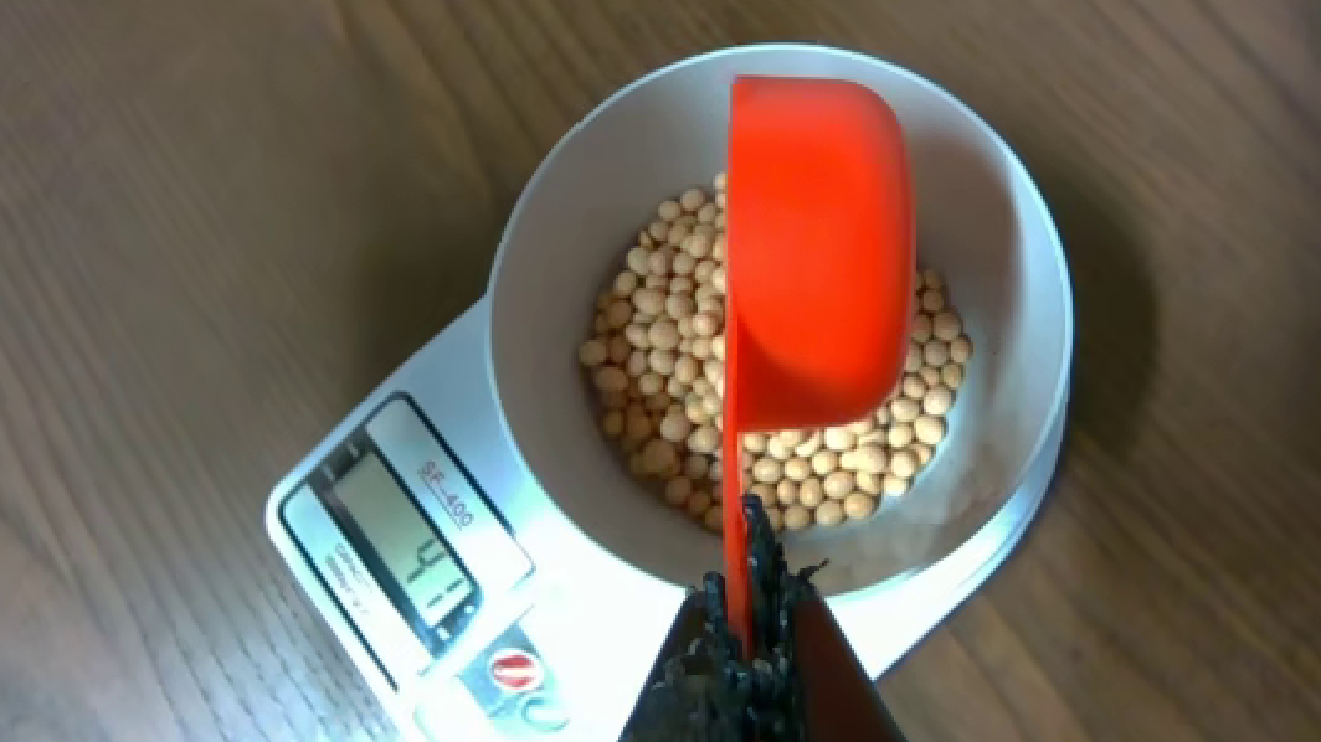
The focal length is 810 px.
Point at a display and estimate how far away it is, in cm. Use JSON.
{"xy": [435, 584], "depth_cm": 22.6}
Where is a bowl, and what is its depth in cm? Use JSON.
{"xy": [641, 150], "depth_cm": 19.0}
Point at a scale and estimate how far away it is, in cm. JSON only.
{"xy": [497, 621], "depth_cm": 22.1}
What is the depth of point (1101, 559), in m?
0.227
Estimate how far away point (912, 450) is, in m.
0.192
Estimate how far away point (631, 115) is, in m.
0.181
